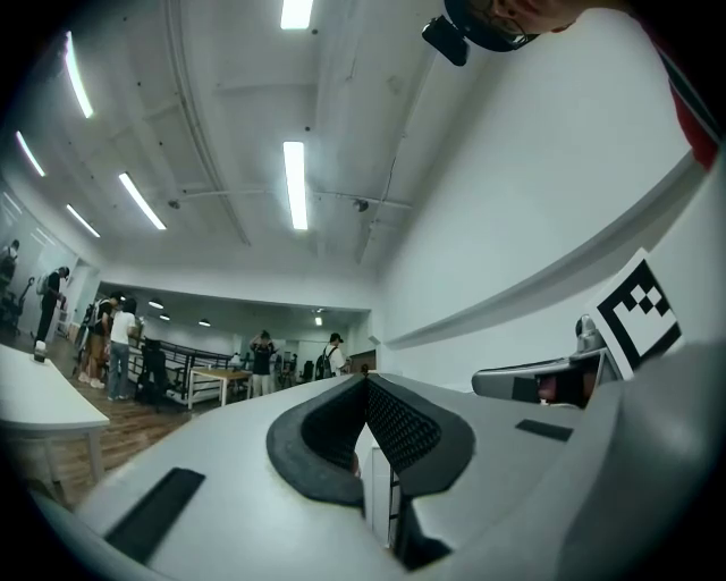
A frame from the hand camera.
Comparing pixel (x=370, y=220) and pixel (x=415, y=246), the more distant object is pixel (x=370, y=220).
The distance between the camera and pixel (x=266, y=199) comes out to 2.25 m.
The estimated depth of pixel (x=297, y=369) from the camera is 4.39 m.
The straight-line distance between pixel (x=297, y=369) and pixel (x=366, y=143) is 5.17 m.
